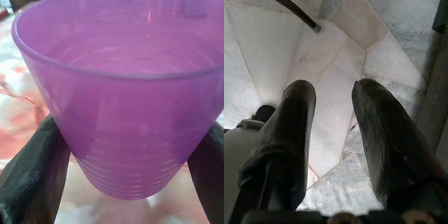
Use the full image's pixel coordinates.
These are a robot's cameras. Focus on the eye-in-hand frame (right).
**Question:** Please tell me the depth of the pale tiled floor located at column 250, row 55 as seen from the camera.
**Answer:** 22.6 in.

**Question:** How far off is the spot at pixel column 435, row 182 from whoever took this picture?
**Answer:** 2.7 in.

**Question:** How far back from the lens is the spot at pixel column 335, row 15?
**Answer:** 24.1 in.

**Question:** What's the depth to the spot at pixel column 301, row 47?
**Answer:** 23.7 in.

**Question:** How far back from the lens is the spot at pixel column 323, row 20?
**Answer:** 23.9 in.

**Question:** Does the camera see the spot at pixel column 380, row 87 at a greater distance than the spot at pixel column 261, row 78? Answer yes or no.
**Answer:** No.

**Question:** dist the spot at pixel column 323, row 20 to the pale tiled floor located at column 250, row 55?
**Answer:** 10.2 in.

